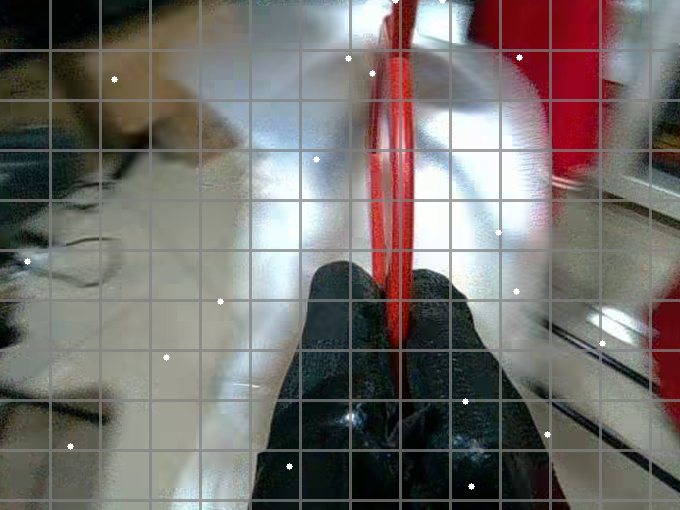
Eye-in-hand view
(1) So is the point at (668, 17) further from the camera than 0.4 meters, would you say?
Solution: yes
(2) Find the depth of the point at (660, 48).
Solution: It's 0.886 meters away.
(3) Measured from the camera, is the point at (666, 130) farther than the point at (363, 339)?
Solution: yes
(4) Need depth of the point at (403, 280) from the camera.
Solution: 0.074 meters, roughly.
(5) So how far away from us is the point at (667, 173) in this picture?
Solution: That's 1.060 meters.
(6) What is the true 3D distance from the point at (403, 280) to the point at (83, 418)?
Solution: Best guess: 1.056 meters.
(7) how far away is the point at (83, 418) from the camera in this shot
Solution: The depth is 0.937 meters.
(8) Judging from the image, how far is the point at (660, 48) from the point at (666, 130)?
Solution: ~0.211 meters
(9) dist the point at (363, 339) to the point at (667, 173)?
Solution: Approximately 1.261 meters.
